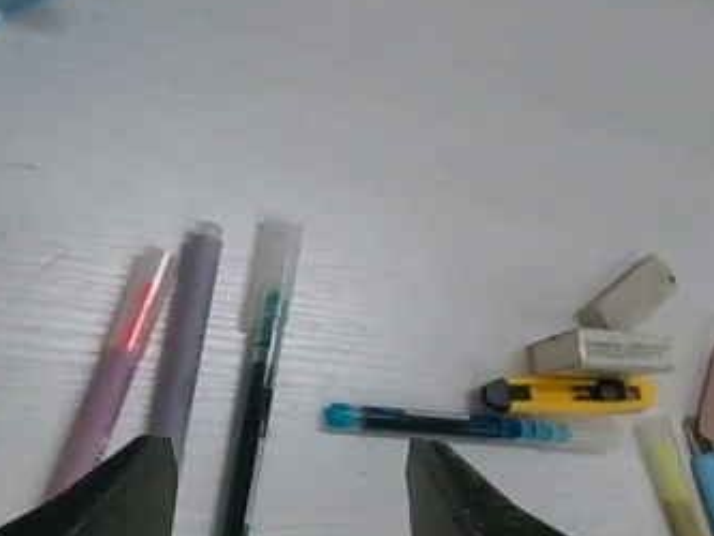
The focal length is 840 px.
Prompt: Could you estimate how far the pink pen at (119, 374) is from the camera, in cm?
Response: 27.0 centimeters

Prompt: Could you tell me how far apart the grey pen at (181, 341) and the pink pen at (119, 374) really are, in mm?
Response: 25 millimeters

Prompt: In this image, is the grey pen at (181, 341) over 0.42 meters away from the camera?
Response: no

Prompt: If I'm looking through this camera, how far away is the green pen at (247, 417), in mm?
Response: 289 millimeters

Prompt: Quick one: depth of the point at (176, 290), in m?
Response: 0.293 meters

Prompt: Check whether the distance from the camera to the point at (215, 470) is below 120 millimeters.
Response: no

